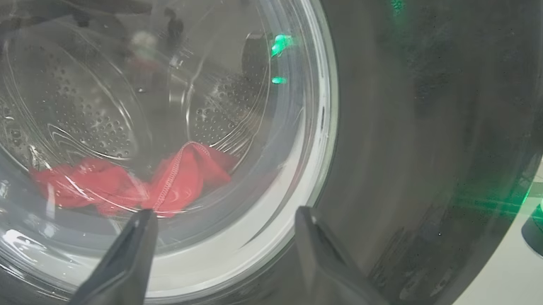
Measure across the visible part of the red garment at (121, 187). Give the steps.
Actual span ≈ 18.9 cm
Edge pixels: (52, 199), (227, 171)
Apparent span = √((227 - 52)² + (199 - 171)²) = 177 px
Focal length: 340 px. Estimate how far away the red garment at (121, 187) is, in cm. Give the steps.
Depth = focal length × actual span / apparent span = 340 × 18.9 / 177 = 36.3 cm
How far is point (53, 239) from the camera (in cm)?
33.7
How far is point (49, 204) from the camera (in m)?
0.357
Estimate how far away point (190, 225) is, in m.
0.358
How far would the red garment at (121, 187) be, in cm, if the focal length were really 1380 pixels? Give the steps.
Depth = focal length × actual span / apparent span = 1380 × 18.9 / 177 = 147.4 cm
